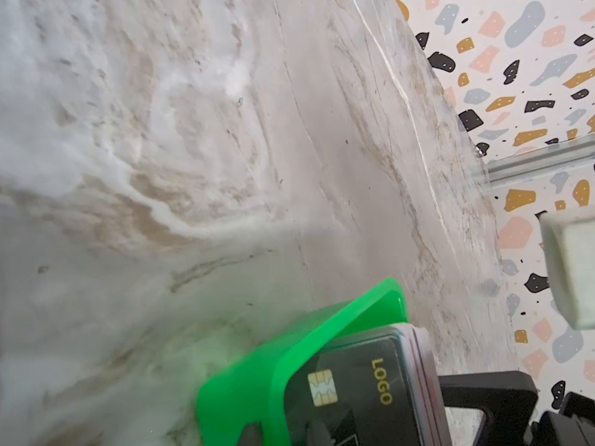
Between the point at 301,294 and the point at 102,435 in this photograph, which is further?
the point at 301,294

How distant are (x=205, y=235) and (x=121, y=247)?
0.032m

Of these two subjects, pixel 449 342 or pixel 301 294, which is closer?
pixel 301 294

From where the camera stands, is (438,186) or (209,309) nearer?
(209,309)

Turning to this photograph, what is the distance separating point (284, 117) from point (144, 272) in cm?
10.8

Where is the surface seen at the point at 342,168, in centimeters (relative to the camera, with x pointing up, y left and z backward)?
(3.0, -2.7, -23.3)

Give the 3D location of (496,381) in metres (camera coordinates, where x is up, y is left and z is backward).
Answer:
(-0.063, -0.084, -0.165)

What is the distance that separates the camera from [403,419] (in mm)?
132

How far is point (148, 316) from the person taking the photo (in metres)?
0.111

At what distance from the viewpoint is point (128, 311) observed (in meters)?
0.106

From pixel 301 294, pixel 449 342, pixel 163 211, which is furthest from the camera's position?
pixel 449 342

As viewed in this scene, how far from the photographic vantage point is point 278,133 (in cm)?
18.4

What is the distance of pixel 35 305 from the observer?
0.088 m

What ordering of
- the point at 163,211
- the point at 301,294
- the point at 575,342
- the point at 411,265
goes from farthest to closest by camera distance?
the point at 575,342 > the point at 411,265 > the point at 301,294 > the point at 163,211

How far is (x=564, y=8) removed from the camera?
456 mm

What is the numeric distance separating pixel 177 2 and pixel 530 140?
717mm

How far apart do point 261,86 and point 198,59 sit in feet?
0.124

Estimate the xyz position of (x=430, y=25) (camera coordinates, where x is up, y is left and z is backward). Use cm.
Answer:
(22.4, -16.1, -47.5)

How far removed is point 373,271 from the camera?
0.794 feet

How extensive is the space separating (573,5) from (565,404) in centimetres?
46.4

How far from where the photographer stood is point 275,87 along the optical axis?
0.190m

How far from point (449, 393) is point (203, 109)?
14.9 cm

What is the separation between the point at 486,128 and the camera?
661 millimetres
